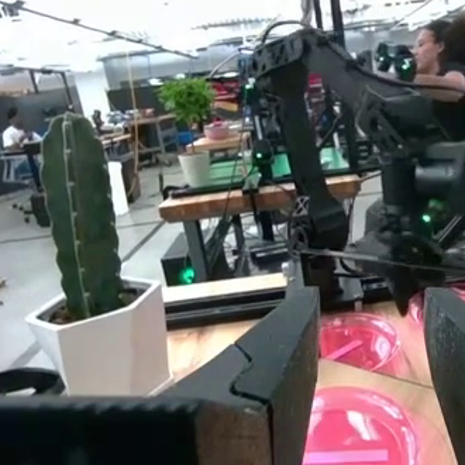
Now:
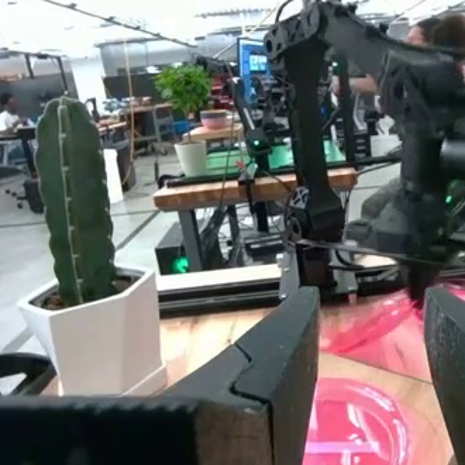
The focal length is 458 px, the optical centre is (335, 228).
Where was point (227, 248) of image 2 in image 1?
[233, 258]
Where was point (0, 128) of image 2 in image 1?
[7, 144]
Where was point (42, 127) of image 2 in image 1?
[48, 144]
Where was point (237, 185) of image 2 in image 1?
[241, 194]
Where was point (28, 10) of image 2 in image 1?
[32, 26]
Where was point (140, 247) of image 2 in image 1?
[145, 259]
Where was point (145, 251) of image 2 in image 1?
[151, 263]
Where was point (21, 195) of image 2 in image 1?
[28, 209]
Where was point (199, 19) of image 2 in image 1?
[200, 30]
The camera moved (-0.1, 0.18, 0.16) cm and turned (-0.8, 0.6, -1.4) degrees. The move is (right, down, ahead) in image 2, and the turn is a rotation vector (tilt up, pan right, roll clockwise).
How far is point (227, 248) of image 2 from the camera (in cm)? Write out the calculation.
Same point in image 1: (233, 258)
Lens distortion: small
Without the rotation = (233, 258) rotated by (0.8, -0.6, 1.4) degrees = (227, 249)
Parallax in y = 249 - 248 = 1 px, too small to triangulate
Estimated depth ~ 276.5 cm
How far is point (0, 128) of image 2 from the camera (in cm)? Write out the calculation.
Same point in image 1: (7, 144)
Lens distortion: too large to triangulate
Estimated depth ~ 509.4 cm
